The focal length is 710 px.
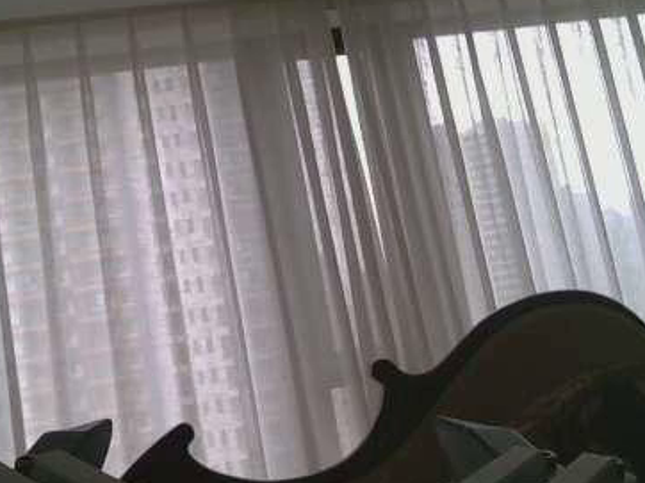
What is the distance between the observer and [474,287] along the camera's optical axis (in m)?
2.604

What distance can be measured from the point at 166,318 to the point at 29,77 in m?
0.983

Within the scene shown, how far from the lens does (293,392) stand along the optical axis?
7.785 ft

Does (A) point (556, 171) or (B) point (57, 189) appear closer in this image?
(B) point (57, 189)

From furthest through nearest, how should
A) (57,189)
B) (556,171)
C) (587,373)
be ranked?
(556,171), (57,189), (587,373)

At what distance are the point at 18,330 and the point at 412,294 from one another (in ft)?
4.483

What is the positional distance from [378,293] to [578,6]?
1426 mm

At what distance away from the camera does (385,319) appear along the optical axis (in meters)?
2.501

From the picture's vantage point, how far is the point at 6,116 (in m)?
2.343

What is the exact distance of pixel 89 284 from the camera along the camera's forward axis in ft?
7.521

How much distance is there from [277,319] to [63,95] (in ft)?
3.585

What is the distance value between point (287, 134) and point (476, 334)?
3.399 ft

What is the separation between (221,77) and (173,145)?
0.312 m

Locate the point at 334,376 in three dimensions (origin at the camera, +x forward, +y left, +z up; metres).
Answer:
(2.415, -0.035, -0.465)

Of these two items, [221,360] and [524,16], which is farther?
[524,16]

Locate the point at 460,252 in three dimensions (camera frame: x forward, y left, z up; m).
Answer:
(2.619, -0.493, -0.039)

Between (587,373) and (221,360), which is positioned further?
(221,360)

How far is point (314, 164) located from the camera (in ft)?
8.380

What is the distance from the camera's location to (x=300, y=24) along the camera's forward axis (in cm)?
265.8

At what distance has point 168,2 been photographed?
93.88 inches

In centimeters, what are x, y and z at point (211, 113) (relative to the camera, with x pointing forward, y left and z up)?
(250.4, 40.4, 46.3)

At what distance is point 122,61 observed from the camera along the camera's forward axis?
2.469 meters

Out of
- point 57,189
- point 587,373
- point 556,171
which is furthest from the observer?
point 556,171
